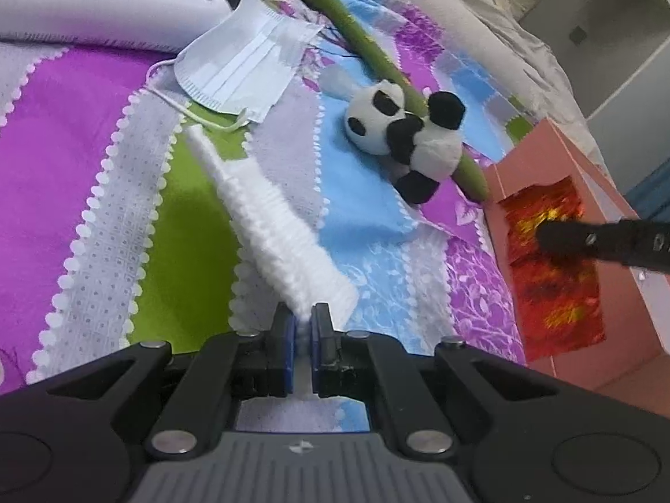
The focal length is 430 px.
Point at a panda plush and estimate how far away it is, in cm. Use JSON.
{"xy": [379, 127], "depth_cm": 34.3}
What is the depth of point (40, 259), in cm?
16.1
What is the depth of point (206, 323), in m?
0.190
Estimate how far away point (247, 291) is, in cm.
21.3
